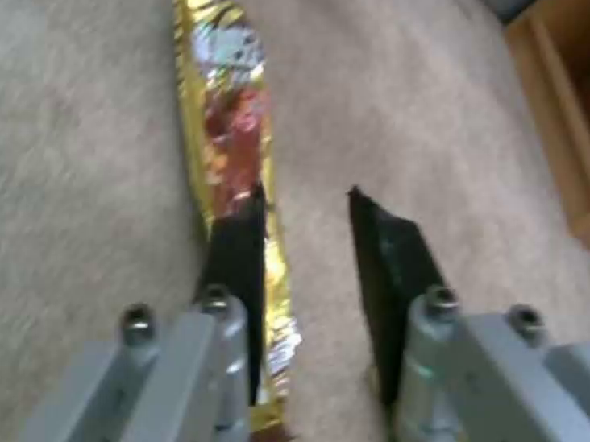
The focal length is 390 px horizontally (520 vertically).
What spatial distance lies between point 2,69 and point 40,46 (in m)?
0.022

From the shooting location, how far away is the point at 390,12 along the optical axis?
0.507 meters

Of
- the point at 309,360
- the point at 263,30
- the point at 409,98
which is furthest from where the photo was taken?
the point at 409,98

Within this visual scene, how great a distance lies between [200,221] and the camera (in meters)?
0.218

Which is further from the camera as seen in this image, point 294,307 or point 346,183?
point 346,183

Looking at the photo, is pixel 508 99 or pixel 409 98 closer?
pixel 409 98

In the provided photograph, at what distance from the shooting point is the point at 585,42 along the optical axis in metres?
0.948

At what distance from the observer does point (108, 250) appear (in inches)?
7.03

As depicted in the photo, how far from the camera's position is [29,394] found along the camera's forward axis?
14.2 centimetres

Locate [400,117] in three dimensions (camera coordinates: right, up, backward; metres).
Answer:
(0.115, 0.085, -0.433)

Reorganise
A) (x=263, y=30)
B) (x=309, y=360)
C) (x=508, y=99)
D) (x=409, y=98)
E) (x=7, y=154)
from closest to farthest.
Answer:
(x=7, y=154)
(x=309, y=360)
(x=263, y=30)
(x=409, y=98)
(x=508, y=99)

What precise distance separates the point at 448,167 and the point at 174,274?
14.91 inches

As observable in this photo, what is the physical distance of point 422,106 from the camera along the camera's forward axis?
0.483 meters

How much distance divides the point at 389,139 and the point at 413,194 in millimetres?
47

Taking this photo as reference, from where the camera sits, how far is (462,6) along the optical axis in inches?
29.80

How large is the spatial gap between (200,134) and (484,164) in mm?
472

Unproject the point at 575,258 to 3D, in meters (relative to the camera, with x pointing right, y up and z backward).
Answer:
(0.501, -0.051, -0.721)

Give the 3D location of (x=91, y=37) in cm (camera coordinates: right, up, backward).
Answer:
(-11.0, 7.4, -20.6)

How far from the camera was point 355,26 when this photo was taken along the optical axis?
42.7 centimetres

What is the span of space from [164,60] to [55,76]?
0.216 feet

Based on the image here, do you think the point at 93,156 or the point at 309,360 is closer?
the point at 93,156

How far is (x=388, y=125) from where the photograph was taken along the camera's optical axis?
0.409 metres

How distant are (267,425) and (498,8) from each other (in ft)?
3.206
